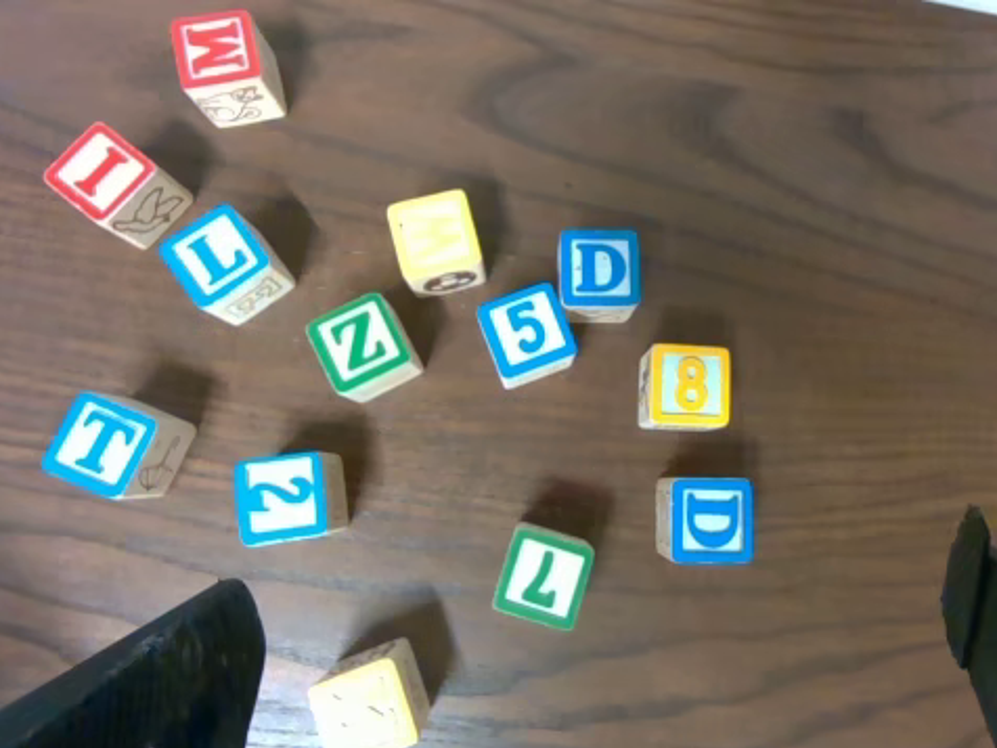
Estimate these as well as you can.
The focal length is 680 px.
In image coordinates, is the end effector's position right of the green-edged cube at (549, 558)? Yep
Which way — left or right — should the gripper slide to avoid the block at (103, 177)? Right
In the photo, which way is away from the block at (103, 177) for the gripper, vertically speaking? Down
Would the gripper need to travel left to come in line with the yellow cube at (434, 233), which stays still? Yep
For reaching the green-edged cube at (549, 558), does the block at (103, 177) go up or down in the picture? Down
